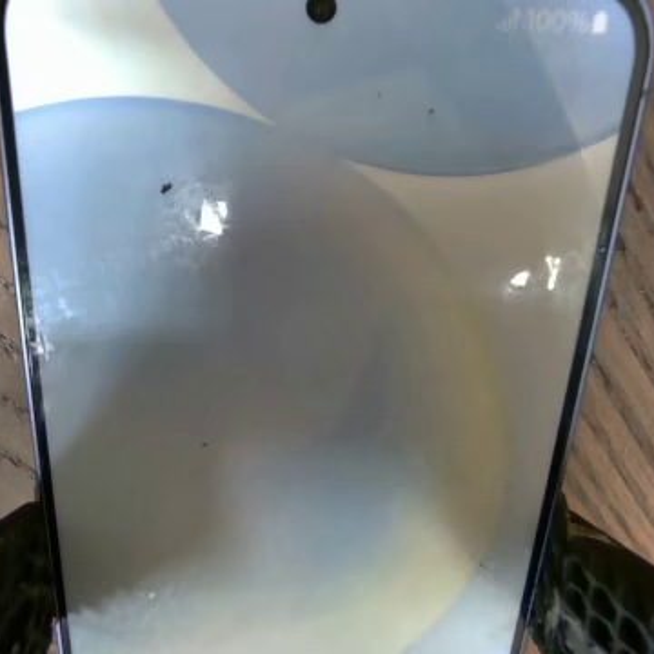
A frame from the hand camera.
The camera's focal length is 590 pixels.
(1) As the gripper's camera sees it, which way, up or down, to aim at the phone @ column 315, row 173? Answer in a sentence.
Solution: From the wrist cam's viewpoint, getting the tool on the phone means going up.
